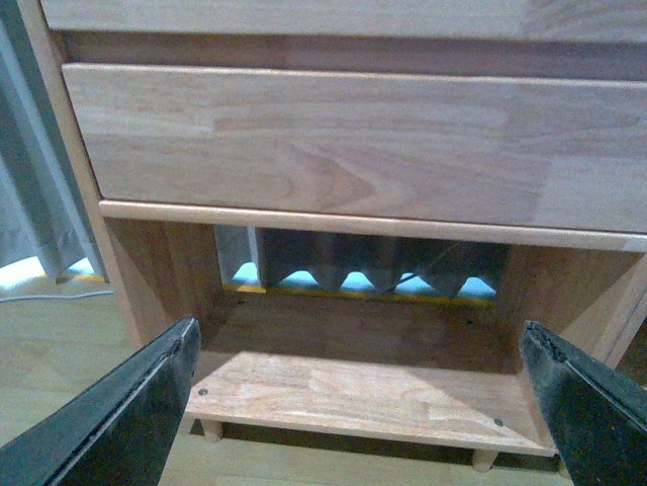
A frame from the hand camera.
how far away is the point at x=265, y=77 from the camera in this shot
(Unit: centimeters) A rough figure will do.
About 34 cm.
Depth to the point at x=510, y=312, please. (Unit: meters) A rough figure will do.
About 0.71 m.
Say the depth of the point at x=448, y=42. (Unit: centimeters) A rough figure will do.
About 31 cm.
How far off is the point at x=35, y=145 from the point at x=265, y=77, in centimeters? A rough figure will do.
About 83 cm.
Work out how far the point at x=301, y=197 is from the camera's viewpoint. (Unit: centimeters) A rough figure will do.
About 40 cm.
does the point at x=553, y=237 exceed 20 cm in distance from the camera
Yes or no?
Yes.
